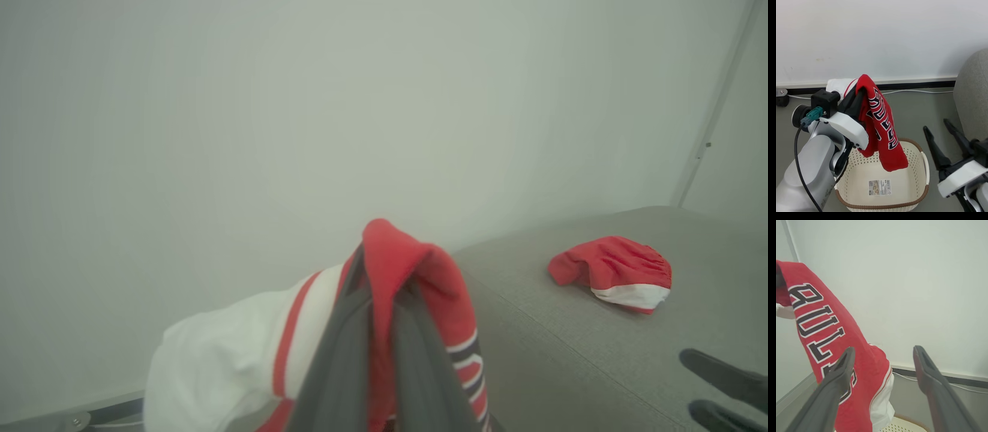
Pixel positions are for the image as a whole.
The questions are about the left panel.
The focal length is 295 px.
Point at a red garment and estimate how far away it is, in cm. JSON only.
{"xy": [619, 273], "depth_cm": 46.7}
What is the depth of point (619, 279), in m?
0.466
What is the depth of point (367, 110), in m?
0.607
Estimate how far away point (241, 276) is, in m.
0.629
